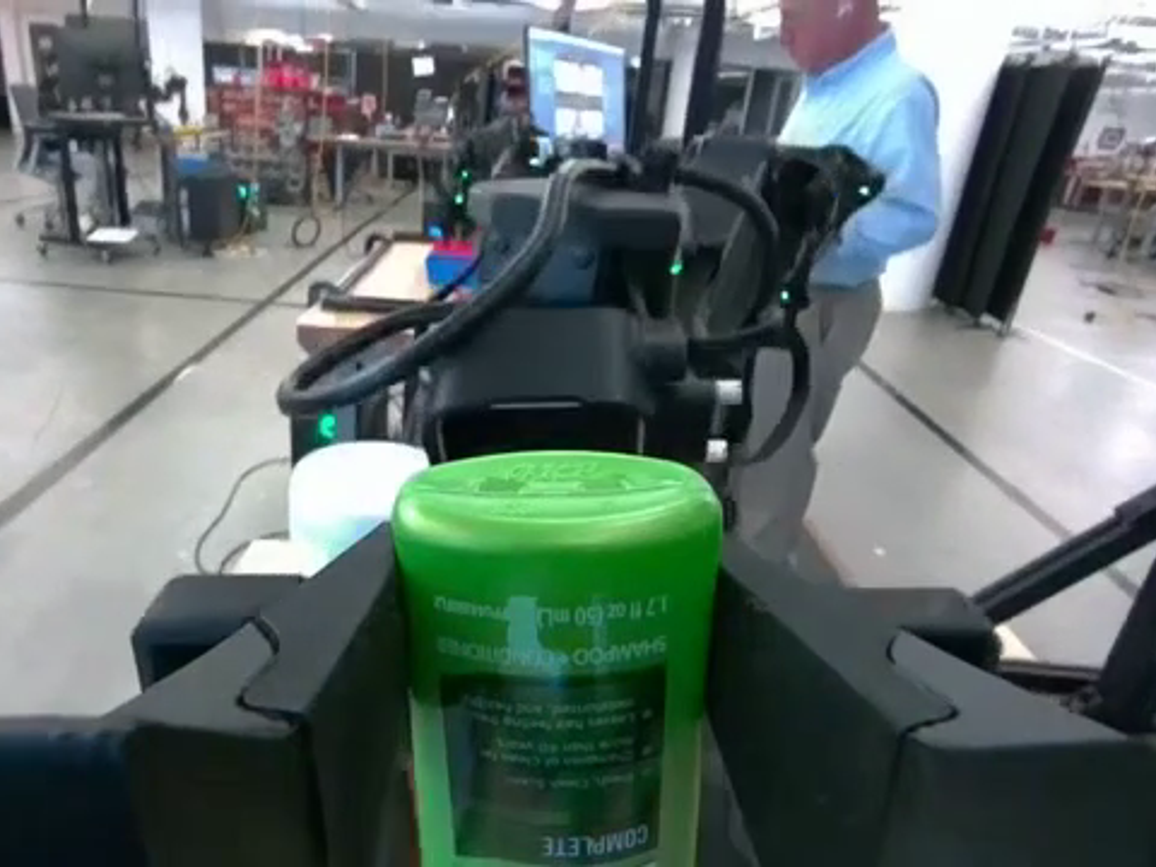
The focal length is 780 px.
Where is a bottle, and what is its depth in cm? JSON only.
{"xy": [555, 543], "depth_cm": 8.4}
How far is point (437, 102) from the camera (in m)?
5.671
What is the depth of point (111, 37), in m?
5.141
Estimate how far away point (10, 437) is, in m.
2.965
